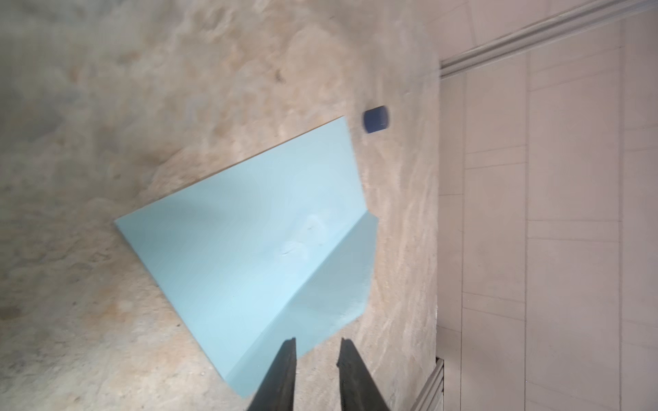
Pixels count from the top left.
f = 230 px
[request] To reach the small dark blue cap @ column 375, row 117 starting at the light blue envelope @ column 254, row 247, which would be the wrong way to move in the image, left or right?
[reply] Left
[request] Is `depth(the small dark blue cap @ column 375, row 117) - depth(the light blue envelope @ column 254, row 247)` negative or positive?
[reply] Positive
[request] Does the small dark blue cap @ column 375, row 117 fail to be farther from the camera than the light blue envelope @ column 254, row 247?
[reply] No
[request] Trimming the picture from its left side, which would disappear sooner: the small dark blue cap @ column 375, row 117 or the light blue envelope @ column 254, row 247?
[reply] The light blue envelope
